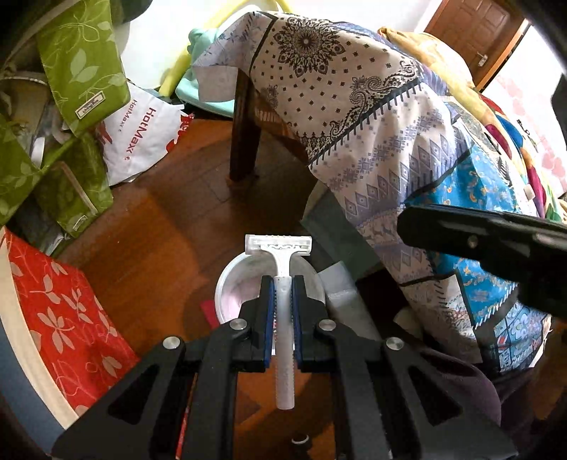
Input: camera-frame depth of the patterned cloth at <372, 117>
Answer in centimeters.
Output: 19.7 centimeters or so.
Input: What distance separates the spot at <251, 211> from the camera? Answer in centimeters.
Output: Estimated at 61.1 centimeters.
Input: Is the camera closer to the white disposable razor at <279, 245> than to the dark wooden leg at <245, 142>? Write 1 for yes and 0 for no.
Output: 1
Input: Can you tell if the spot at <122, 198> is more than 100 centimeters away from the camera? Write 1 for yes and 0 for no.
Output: 0
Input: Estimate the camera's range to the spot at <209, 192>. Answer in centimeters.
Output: The camera is 60.3 centimeters from the spot at <209, 192>.
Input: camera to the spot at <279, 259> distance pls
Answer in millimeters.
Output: That's 120 millimeters.
